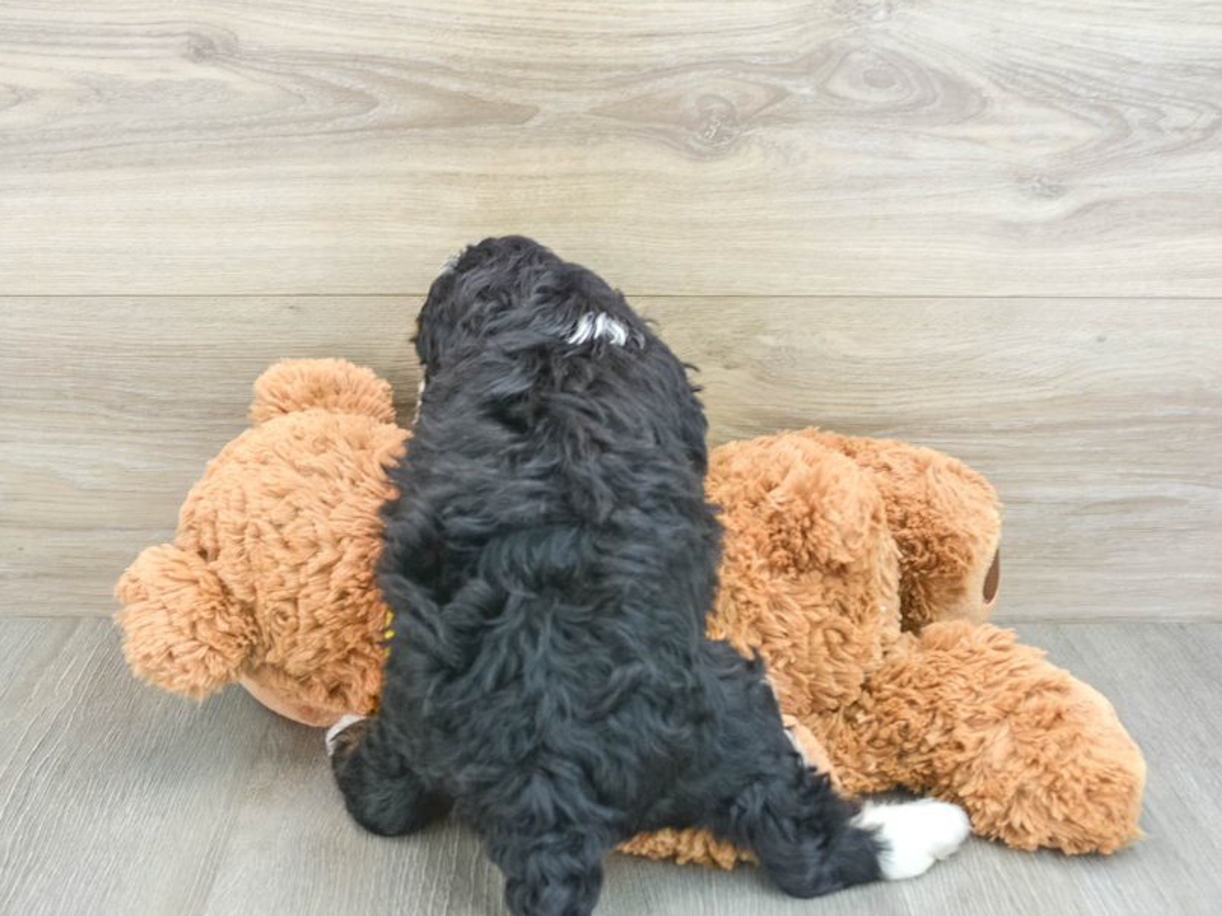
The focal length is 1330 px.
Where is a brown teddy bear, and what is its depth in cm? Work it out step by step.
Position in the image: (789, 595)
Edges: (138, 557), (1115, 716)
Size in the image = √((1115 − 138)² + (716 − 557)²) = 990 px
Real size ≈ 47.0 cm
Distance from the camera = focal length × real size ÷ size in the image = 1330 × 47.0 ÷ 990 = 63.1 cm
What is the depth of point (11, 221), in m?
0.729
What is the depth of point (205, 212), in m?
0.721
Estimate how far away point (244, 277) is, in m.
0.734
